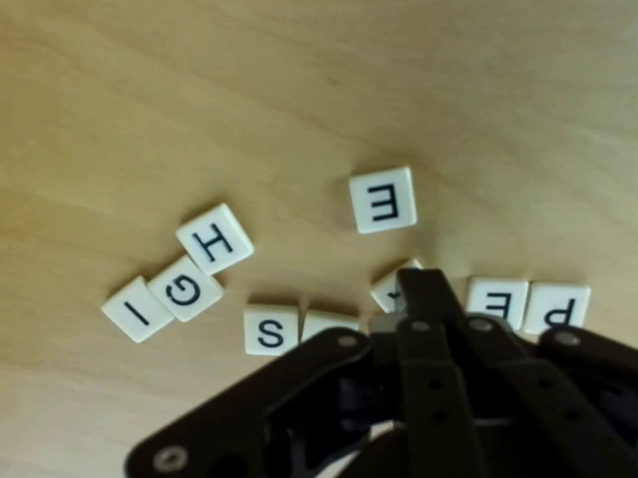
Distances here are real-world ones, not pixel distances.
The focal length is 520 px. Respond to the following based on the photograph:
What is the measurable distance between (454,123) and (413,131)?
12 mm

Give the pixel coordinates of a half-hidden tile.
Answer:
(389, 291)

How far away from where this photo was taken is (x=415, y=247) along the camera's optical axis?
6.72 inches

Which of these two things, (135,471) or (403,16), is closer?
(135,471)

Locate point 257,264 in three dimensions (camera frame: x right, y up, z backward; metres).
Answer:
(-0.020, -0.008, -0.176)

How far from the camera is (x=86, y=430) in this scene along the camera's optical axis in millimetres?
209

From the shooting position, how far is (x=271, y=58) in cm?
14.9

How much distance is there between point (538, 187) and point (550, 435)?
0.314ft

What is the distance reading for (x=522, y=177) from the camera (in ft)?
0.53

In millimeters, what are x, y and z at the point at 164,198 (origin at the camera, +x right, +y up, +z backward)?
(-49, 13, -168)

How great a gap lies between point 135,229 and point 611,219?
0.15 metres

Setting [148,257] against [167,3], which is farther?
[148,257]

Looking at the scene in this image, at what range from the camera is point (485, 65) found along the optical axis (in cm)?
14.8

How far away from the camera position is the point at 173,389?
0.20 meters

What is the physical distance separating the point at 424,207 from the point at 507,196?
26 mm

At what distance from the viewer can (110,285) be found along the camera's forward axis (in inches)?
7.14

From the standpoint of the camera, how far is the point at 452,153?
0.518 ft

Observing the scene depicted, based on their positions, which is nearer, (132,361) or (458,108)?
(458,108)
